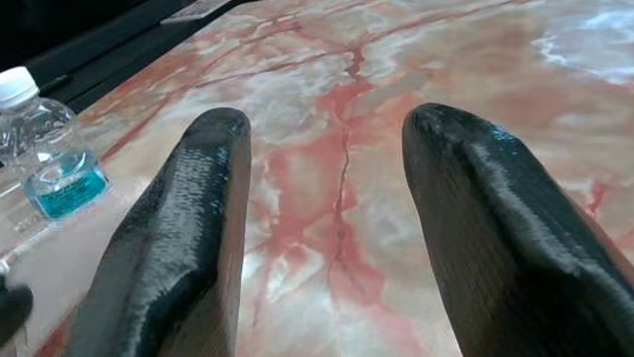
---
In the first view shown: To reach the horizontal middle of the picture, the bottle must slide right.
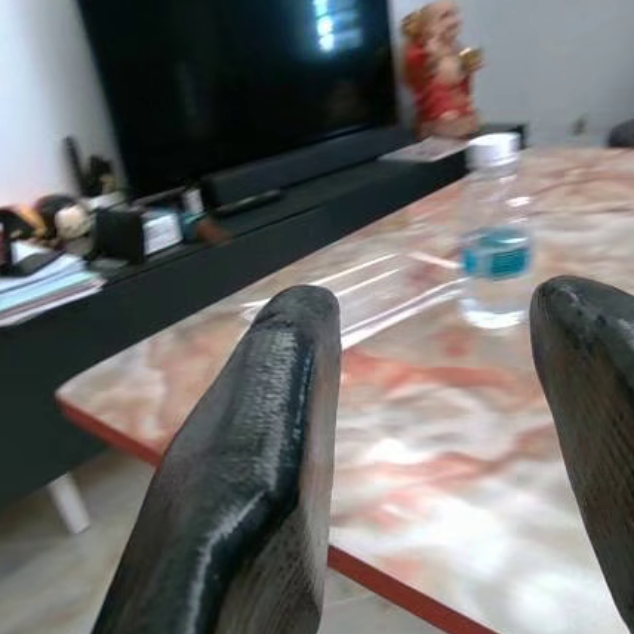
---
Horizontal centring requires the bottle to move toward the left.
